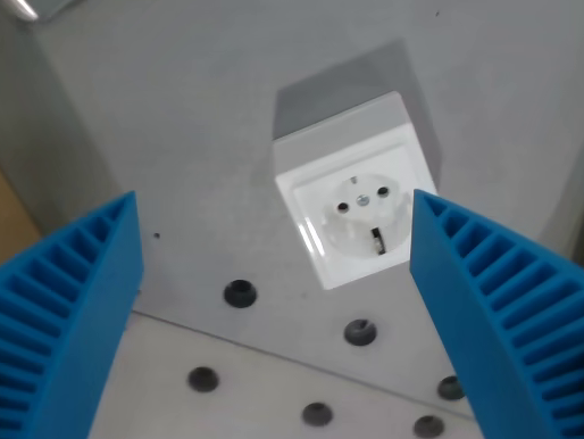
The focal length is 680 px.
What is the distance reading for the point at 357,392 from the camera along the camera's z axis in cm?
40.1

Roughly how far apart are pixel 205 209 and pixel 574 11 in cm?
19.4

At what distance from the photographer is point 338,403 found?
40.4cm

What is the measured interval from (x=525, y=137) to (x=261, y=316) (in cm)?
16.4

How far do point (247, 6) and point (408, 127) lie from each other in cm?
9.1

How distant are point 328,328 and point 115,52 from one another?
0.601ft

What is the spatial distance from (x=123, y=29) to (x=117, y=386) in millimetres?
204

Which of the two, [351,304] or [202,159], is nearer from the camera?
[202,159]

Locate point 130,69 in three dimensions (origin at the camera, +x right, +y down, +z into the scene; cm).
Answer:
(-7.5, -6.9, 31.5)

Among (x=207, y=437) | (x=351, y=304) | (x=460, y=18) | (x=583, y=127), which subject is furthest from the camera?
(x=207, y=437)

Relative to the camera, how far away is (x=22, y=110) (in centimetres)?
32.3

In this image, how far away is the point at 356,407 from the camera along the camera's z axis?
1.332 ft

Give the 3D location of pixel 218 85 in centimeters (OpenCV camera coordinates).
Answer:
(-3.4, -6.3, 31.9)

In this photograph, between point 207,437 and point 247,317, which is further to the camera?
point 207,437

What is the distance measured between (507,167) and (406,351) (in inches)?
4.65

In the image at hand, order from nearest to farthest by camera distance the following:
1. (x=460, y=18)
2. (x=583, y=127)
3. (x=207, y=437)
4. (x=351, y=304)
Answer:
1. (x=460, y=18)
2. (x=583, y=127)
3. (x=351, y=304)
4. (x=207, y=437)

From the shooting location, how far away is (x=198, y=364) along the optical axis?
39.1 centimetres

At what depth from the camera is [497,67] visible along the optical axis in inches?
12.54

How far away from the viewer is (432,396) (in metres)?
0.403

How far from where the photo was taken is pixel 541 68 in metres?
0.319

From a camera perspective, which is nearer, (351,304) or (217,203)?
(217,203)

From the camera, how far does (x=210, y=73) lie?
0.317 metres

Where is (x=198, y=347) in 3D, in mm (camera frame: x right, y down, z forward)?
(-53, 72, 386)
